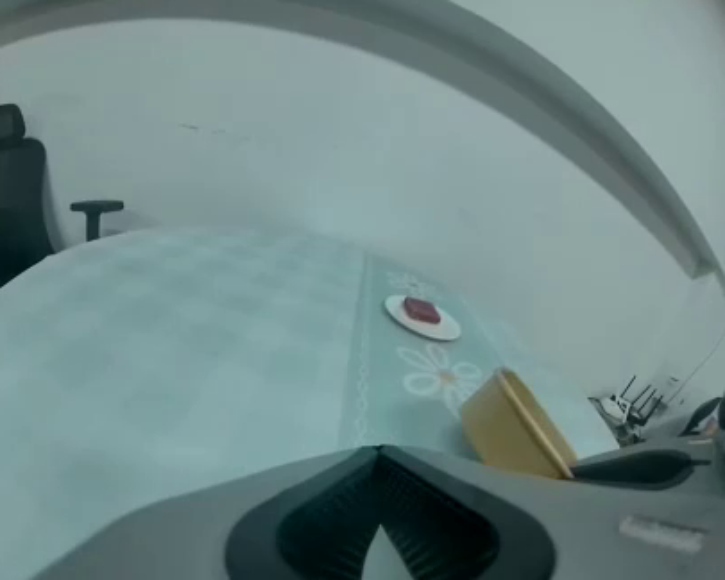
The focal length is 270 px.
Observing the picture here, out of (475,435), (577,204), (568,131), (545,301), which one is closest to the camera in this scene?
(475,435)

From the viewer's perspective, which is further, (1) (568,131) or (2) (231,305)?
(1) (568,131)

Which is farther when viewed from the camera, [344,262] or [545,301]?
[545,301]

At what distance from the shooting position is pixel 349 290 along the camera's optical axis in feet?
1.711

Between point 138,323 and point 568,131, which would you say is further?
point 568,131

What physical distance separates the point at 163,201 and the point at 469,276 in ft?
3.482

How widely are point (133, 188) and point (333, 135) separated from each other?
666mm

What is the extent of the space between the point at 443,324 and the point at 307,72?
766 mm

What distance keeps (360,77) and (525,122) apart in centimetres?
54.0

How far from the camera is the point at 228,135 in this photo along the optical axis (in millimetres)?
698

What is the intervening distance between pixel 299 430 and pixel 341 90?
839 millimetres

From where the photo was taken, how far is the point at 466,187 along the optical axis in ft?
2.690

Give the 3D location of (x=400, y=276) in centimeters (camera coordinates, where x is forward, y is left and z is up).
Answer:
(71.5, -10.0, 3.7)

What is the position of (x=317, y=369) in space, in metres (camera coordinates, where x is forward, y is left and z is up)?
(0.295, 0.051, -0.090)

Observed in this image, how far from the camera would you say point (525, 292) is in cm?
97.8

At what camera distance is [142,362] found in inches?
8.44

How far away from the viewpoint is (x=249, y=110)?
68.0 cm

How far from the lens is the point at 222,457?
167 mm

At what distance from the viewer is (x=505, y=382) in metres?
0.177

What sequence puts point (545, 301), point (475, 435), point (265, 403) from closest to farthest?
point (475, 435) < point (265, 403) < point (545, 301)

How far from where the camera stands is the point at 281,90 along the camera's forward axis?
0.670m

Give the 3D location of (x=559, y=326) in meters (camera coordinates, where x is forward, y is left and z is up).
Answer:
(1.066, -0.902, -0.150)

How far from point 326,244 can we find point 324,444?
0.627 m
